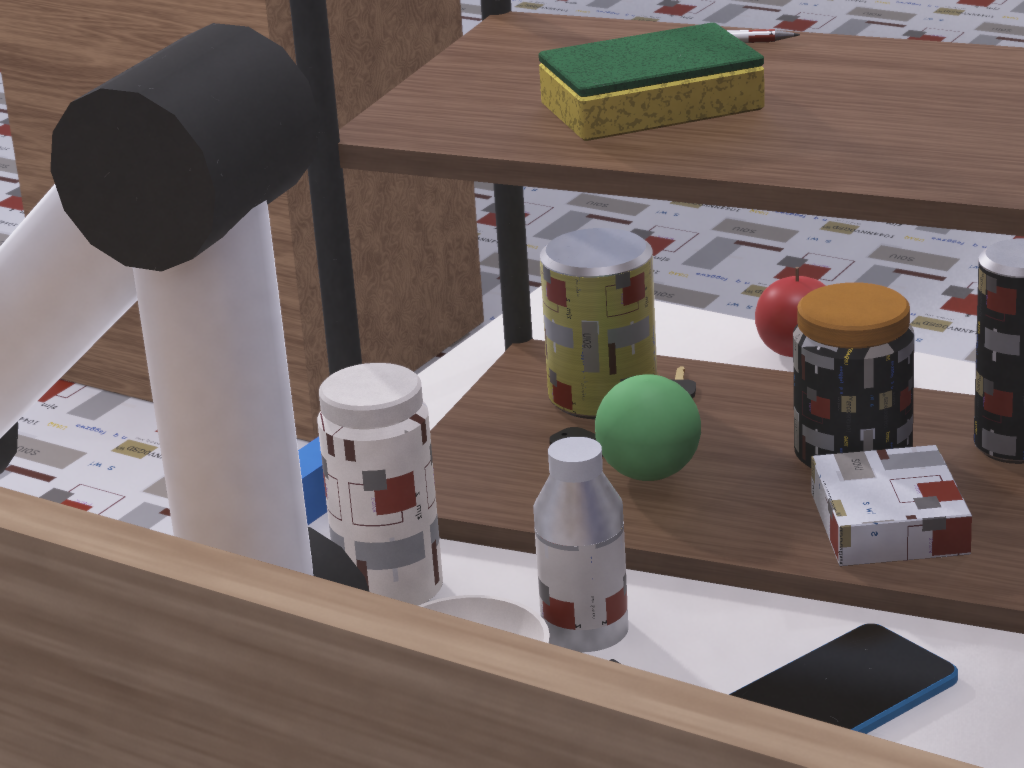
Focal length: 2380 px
The jar at (381, 478) is at a depth of 136 cm.
The estimated distance from the can at (596, 315) to the jar at (381, 478) is 25 cm.
The difference in camera distance, the can at (596, 315) minus the bottle at (580, 550), is 22 cm.
